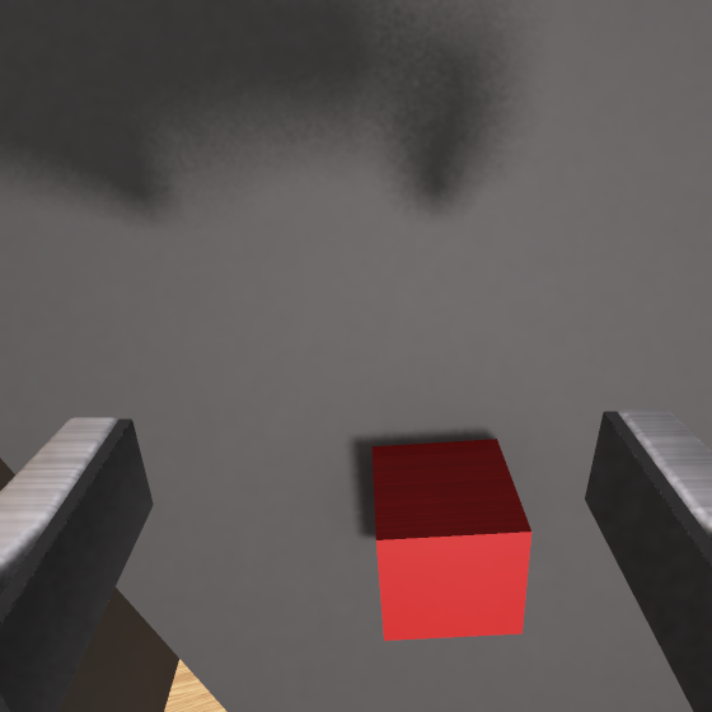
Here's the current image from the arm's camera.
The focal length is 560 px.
Prompt: The block left of the gripper? True or false?
Response: False.

Prompt: The spot at column 279, row 641 left of the gripper? True or false?
Response: True.

Prompt: The spot at column 244, row 162 left of the gripper? True or false?
Response: True.

Prompt: What is the projected distance from the fingertips to the block along the approach direction?
Response: 2.5 inches.

Prompt: Ignoring left-right and up-down, how far ahead of the fingers along the approach axis is the spot at column 244, row 162?
Response: 4.5 inches.

Prompt: Is 8 inches more than the distance from the fingertips to the spot at column 379, row 374? True or false?
Response: True.

